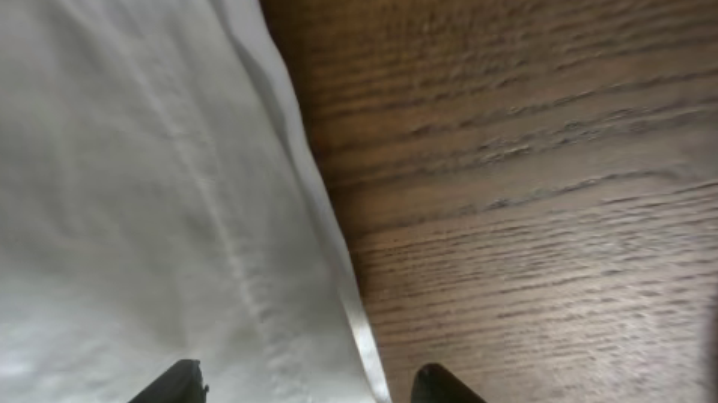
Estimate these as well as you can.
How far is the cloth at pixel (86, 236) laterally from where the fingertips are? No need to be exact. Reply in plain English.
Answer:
The left-right offset of the cloth at pixel (86, 236) with respect to the end effector is 5 cm to the left.
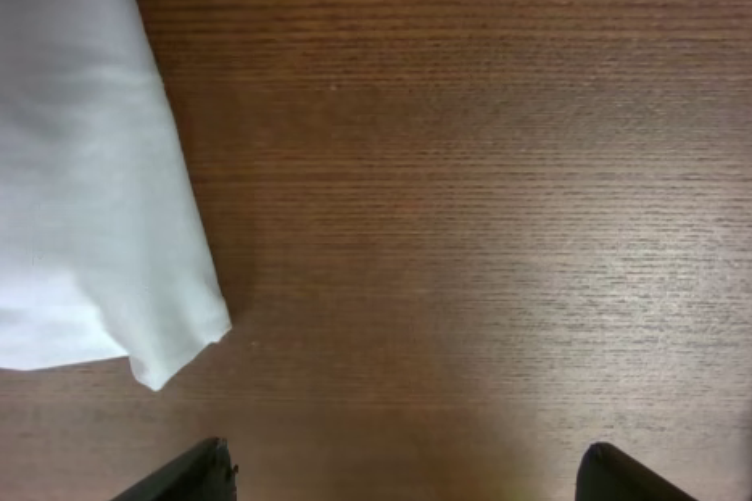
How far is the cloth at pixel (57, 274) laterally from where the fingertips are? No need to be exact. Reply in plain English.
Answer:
The left-right offset of the cloth at pixel (57, 274) with respect to the end effector is 13 cm to the left.
